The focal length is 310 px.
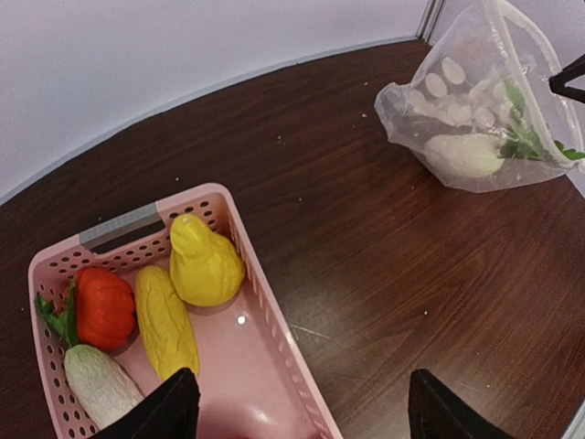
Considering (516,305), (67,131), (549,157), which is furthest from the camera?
(67,131)

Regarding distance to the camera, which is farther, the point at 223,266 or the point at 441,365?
the point at 441,365

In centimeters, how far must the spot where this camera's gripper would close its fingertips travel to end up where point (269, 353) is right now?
19.5

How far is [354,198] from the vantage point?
1.197ft

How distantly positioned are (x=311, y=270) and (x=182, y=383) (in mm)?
244

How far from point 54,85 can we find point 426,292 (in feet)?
1.75

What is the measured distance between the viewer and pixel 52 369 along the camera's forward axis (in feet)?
0.59

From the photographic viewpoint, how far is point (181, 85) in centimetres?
41.9

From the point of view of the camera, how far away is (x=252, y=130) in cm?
40.2

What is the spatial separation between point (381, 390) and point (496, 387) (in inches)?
5.76

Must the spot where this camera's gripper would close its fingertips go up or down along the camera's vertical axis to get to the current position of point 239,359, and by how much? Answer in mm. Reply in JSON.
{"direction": "down", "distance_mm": 71}

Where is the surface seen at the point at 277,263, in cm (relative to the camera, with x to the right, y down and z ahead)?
(-2.4, 3.7, 32.1)

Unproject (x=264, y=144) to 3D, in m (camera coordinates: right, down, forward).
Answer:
(-0.047, -0.110, 0.391)

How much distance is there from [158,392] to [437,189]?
396 millimetres

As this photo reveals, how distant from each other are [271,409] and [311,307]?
0.11 meters

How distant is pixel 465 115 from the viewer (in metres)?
0.26

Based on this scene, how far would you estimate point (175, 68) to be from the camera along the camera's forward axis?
39.0cm

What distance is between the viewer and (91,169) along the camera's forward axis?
35.6cm

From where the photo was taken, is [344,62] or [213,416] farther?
[344,62]

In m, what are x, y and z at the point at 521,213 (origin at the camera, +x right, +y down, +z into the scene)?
(0.335, -0.023, 0.384)

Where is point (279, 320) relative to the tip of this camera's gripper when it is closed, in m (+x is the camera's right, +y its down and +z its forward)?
(-0.016, 0.013, 0.120)

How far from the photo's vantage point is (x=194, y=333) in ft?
0.91

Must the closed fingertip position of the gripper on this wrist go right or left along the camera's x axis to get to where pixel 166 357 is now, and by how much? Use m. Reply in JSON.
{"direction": "left", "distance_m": 0.111}

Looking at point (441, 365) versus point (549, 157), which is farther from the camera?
point (441, 365)

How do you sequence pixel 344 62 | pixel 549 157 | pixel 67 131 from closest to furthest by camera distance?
pixel 549 157 → pixel 67 131 → pixel 344 62

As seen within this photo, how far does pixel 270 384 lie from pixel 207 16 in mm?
465

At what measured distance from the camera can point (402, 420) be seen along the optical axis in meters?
0.26
